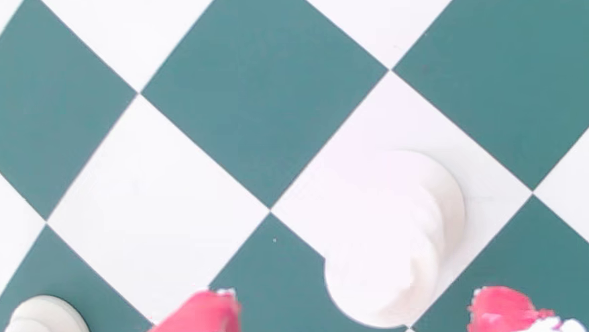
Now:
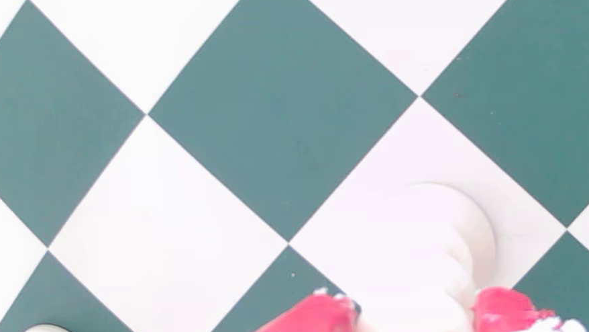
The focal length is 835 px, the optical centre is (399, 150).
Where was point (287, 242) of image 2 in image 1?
[269, 210]
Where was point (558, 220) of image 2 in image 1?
[524, 184]
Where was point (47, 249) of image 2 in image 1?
[46, 222]
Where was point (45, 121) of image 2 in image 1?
[46, 103]
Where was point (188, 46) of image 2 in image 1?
[178, 29]
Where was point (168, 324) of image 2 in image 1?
[157, 290]
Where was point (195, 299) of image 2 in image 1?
[185, 267]
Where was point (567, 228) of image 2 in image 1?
[533, 192]
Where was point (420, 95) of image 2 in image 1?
[391, 69]
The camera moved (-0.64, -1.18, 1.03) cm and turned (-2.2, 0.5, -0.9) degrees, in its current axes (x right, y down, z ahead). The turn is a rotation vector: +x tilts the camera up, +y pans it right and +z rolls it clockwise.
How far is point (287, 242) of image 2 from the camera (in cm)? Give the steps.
Same point in image 1: (269, 210)
Lens distortion: small
Without the rotation = (269, 210) rotated by (2.2, -0.5, 0.9) degrees = (261, 176)
Shift in y = 176 − 242 = -66 px
Pixels from centre = 176 − 150 = 26 px
Depth = (focal length × move down − pixels from centre × move ahead) / shift = (835 × (-1.18) − 26 × 1.03) / (-66) = (-985.3 − 26.78) / (-66) = -1012.08 / (-66) = 15.3 cm
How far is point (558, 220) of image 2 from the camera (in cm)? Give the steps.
Same point in image 1: (524, 184)
Lens distortion: small
Without the rotation = (524, 184) rotated by (2.2, -0.5, 0.9) degrees = (516, 154)
Shift in y = 154 − 220 = -66 px
Pixels from centre = 154 − 150 = 4 px
Depth = (focal length × move down − pixels from centre × move ahead) / shift = (835 × (-1.18) − 4 × 1.03) / (-66) = (-985.3 − 4.12) / (-66) = -989.42 / (-66) = 15.0 cm
